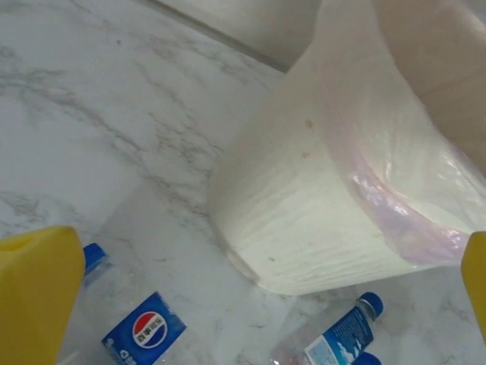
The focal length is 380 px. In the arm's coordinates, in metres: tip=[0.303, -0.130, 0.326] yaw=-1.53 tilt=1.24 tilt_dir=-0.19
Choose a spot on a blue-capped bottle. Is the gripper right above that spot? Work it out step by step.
Blue-capped bottle: pixel (335, 336)
Where the gripper would land: (57, 359)
Offset right in the image ~ 0.251 m
Offset up in the image ~ 0.036 m
Image right, in the arm's axes = (cos(yaw), sin(yaw)) = (cos(-1.53), sin(-1.53)) = (0.041, -0.999)
Image up, in the arm's axes = (-sin(yaw), cos(yaw)) = (0.999, 0.041)
Move = offset right * image right + offset up * image up = 0.251 * (0.041, -0.999) + 0.036 * (0.999, 0.041) = (0.046, -0.249) m
Goal = tip + move = (0.303, -0.130) + (0.046, -0.249) = (0.349, -0.379) m
Distance to move = sqrt(0.046**2 + (-0.249)**2) = 0.253 m
Lined up (within 0.02 m)? 0.253 >= 0.02, so no
